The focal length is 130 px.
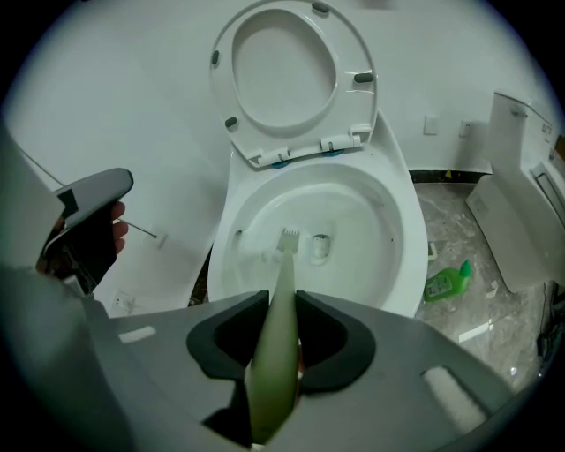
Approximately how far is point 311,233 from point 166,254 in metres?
0.668

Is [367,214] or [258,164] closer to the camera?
[367,214]

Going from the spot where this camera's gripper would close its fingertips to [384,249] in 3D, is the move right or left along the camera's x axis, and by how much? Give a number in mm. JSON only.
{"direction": "right", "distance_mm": 187}

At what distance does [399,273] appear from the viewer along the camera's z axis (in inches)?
4.54

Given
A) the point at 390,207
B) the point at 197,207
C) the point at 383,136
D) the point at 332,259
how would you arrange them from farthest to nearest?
1. the point at 197,207
2. the point at 332,259
3. the point at 383,136
4. the point at 390,207

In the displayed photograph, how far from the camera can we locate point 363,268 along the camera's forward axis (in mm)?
228

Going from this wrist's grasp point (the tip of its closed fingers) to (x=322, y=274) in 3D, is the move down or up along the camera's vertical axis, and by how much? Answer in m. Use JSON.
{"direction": "down", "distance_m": 0.072}

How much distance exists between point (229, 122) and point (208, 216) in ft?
2.058

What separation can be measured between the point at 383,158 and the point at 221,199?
904 mm

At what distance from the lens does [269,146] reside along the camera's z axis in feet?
1.017

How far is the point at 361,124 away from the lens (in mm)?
213

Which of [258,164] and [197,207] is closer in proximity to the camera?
[258,164]

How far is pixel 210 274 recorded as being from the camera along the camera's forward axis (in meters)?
0.211

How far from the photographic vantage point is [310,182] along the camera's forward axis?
1.114 feet

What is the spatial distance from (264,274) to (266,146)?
314 millimetres

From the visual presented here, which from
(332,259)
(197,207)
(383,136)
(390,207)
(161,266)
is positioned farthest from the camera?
(197,207)

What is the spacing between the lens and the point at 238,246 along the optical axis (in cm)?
29.9

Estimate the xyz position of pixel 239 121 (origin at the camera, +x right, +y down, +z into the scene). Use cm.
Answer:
(-10.5, -26.0, 27.3)

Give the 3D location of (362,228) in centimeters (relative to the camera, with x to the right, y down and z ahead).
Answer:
(17.4, 0.5, 26.3)

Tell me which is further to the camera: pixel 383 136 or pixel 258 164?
pixel 258 164

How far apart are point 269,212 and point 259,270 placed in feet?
0.521

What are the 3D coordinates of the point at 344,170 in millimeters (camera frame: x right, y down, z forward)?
(139, -122, 267)

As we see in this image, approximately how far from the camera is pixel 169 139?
1.704ft

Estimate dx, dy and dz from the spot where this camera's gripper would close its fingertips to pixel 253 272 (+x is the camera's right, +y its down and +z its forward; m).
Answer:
(-0.055, 0.048, 0.171)

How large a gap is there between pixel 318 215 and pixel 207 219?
684 mm

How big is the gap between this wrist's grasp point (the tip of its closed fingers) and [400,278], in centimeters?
13.6

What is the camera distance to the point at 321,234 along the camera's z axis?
16.67 inches
